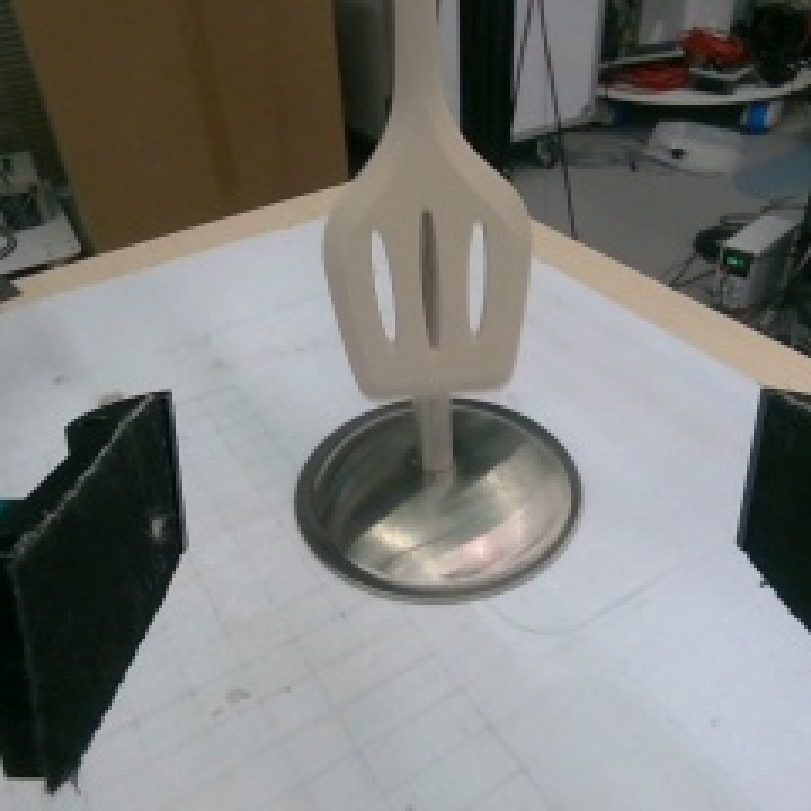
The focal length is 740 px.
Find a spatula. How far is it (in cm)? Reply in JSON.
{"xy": [427, 204], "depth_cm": 28.2}
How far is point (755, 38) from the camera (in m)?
2.71
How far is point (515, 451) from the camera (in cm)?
39.1
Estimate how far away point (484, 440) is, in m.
0.40
